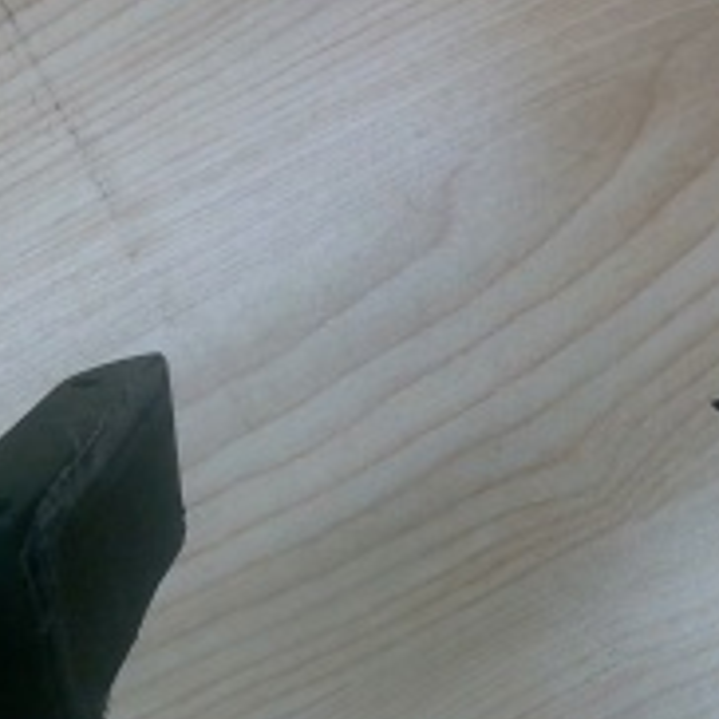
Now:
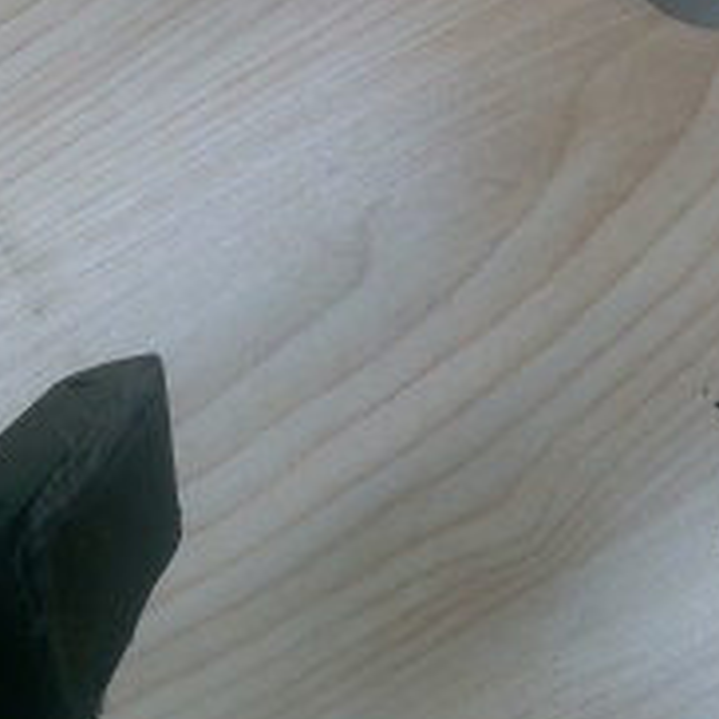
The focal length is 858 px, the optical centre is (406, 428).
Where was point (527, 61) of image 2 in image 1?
[610, 38]
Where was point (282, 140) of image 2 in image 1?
[372, 103]
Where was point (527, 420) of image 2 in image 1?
[597, 378]
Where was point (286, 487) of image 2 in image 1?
[362, 431]
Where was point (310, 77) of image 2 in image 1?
[401, 44]
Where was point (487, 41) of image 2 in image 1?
[573, 17]
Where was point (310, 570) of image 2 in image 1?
[382, 511]
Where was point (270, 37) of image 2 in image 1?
[365, 6]
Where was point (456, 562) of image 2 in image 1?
[523, 510]
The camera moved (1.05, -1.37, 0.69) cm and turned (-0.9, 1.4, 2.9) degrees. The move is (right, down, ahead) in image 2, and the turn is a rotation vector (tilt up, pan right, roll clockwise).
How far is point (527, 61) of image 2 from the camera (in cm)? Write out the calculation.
Same point in image 1: (610, 38)
Lens distortion: small
Corrected for the turn = (610, 38) rotated by (0.9, -1.4, -2.9) degrees = (569, 14)
Shift in y = 14 - 61 = -47 px
Pixels from centre = 14 - 428 = -414 px
Depth = (focal length * move down - pixels from centre * move ahead) / shift = (858 * (-1.37) - (-414) * 0.69) / (-47) = (-1175.46 - (-285.66)) / (-47) = -889.8 / (-47) = 18.9 cm
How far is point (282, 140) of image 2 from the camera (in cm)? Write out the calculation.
Same point in image 1: (372, 103)
Lens distortion: small
Corrected for the turn = (372, 103) rotated by (0.9, -1.4, -2.9) degrees = (334, 90)
Shift in x = 334 - 282 = 52 px
Pixels from centre = 334 - 406 = -72 px
Depth = (focal length * move right - pixels from centre * move ahead) / shift = (858 * 1.05 - (-72) * 0.69) / 52 = (900.9 - (-49.68)) / 52 = 950.58 / 52 = 18.3 cm
